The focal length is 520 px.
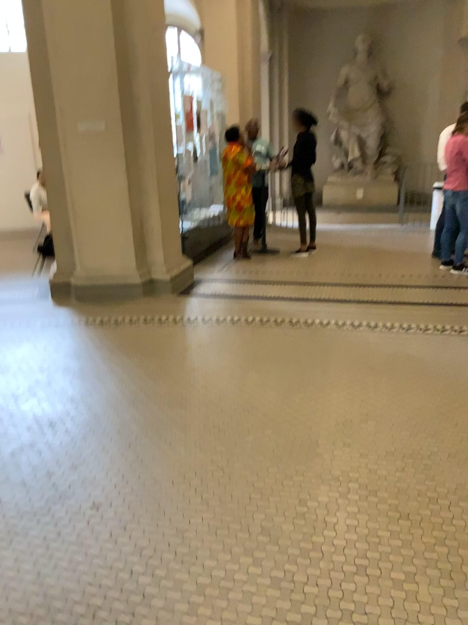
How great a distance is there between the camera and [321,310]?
4.38 meters

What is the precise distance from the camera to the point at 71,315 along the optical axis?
15.2 ft

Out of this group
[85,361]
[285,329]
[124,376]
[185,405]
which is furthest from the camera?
[285,329]

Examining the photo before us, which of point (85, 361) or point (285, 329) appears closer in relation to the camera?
point (85, 361)

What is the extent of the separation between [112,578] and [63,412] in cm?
130

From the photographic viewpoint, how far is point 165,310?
15.2 feet

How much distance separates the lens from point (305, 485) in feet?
7.25

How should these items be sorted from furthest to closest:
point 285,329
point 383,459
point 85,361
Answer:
point 285,329
point 85,361
point 383,459

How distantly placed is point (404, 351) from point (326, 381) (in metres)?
0.75

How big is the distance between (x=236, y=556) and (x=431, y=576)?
2.17ft

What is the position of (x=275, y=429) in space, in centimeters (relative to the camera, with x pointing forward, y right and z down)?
(265, 21, 61)

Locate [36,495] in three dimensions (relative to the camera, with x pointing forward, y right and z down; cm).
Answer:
(221, -85, 79)

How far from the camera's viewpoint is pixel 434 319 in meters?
4.05

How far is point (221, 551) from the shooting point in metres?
1.87

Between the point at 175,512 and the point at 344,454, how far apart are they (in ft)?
2.74

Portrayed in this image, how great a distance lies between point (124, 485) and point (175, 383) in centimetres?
102

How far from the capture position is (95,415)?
286cm

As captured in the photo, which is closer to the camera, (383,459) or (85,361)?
(383,459)

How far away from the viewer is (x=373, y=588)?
170 cm

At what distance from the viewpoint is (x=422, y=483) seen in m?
2.20

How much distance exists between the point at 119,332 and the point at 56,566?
8.07 feet

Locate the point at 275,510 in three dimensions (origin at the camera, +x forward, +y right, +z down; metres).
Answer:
(2.07, 0.16, 0.79)
